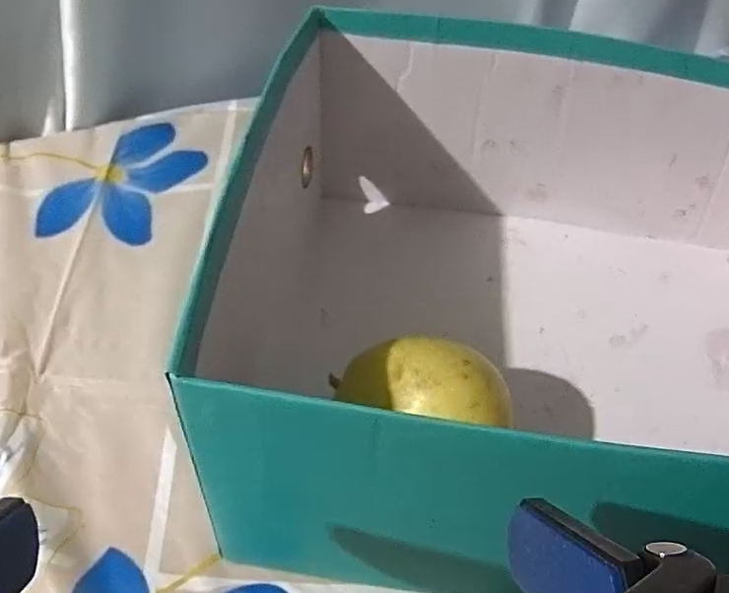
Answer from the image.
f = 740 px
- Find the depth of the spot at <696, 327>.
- 33.4 cm.
